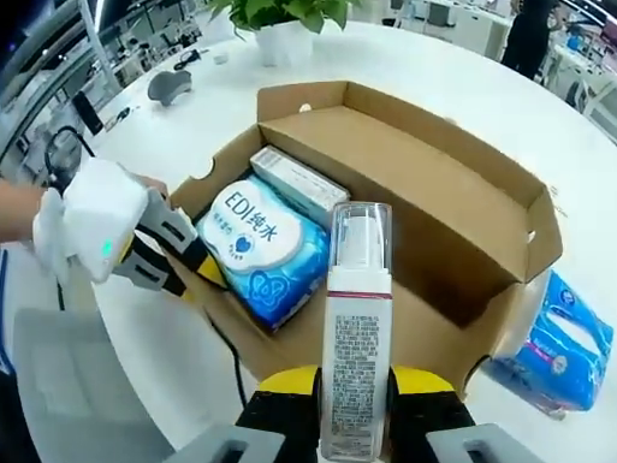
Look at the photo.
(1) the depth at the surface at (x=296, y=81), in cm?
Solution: approximately 49 cm
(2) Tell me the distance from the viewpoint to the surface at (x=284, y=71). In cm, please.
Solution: approximately 53 cm
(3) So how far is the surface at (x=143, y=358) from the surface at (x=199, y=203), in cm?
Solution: approximately 20 cm
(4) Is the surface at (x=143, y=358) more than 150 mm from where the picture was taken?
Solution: yep
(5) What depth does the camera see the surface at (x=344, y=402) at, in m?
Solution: approximately 0.08 m
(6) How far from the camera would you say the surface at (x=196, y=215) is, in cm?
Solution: approximately 25 cm
